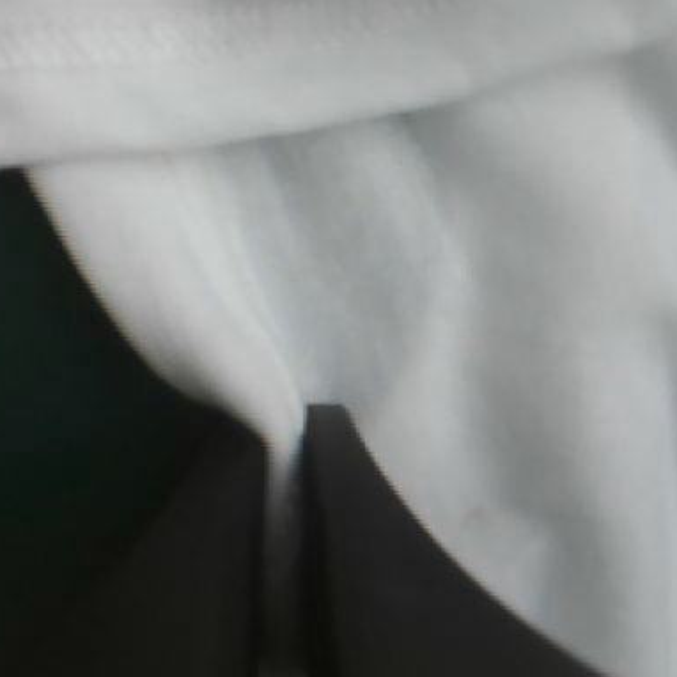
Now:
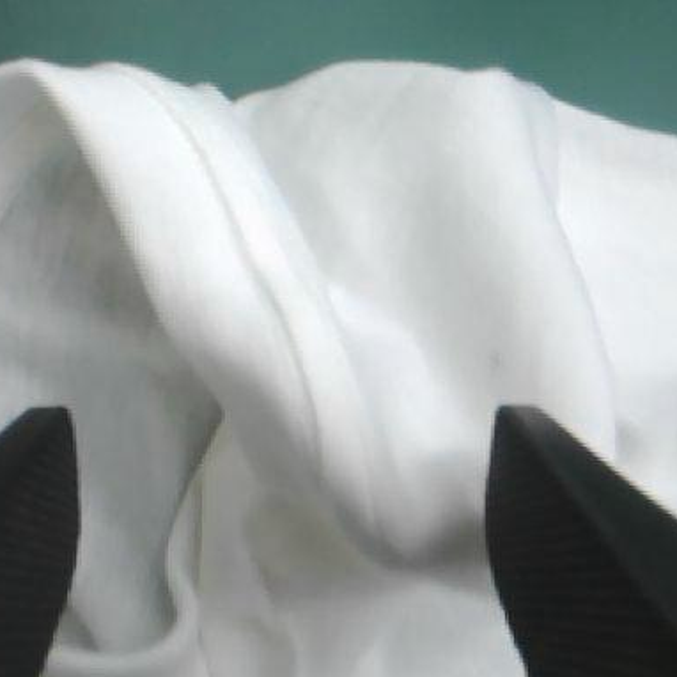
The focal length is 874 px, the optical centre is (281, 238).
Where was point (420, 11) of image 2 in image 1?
out of view
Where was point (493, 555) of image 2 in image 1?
on the gripper
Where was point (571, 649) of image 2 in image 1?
on the gripper
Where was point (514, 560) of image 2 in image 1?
on the gripper
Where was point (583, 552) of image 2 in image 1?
on the gripper
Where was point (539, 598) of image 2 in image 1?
on the gripper
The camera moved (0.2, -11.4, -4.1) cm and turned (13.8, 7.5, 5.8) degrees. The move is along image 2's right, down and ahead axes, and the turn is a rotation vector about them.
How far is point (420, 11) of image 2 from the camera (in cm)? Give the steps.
In image 1: out of view, so can't triangulate
Depth ≈ 21.0 cm
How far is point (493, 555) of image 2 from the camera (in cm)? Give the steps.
In image 1: it moves with the camera, so can't triangulate
Depth ≈ 11.7 cm
